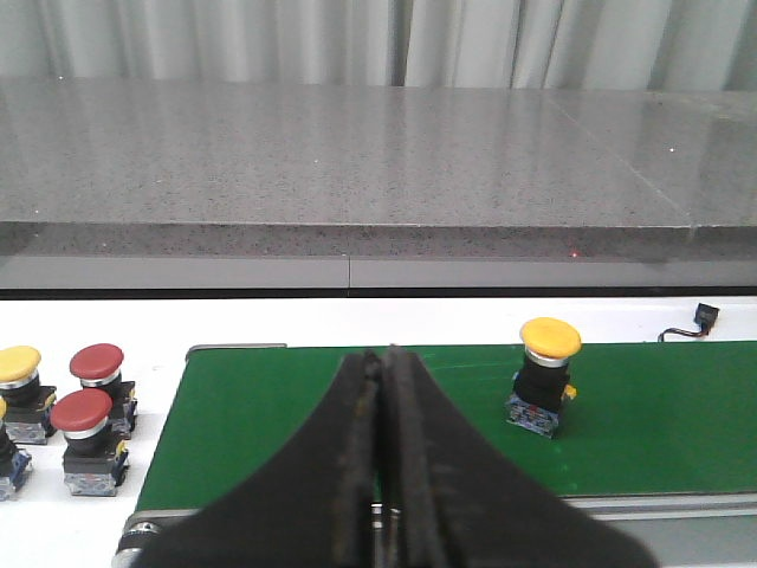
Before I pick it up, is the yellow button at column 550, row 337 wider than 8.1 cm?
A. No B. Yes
A
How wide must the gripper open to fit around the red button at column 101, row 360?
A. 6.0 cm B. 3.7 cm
B
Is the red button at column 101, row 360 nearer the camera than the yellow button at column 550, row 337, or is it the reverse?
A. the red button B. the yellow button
B
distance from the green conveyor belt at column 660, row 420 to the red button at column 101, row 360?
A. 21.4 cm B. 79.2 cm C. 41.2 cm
C
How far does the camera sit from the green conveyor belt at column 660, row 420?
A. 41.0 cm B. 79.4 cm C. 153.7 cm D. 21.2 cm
A
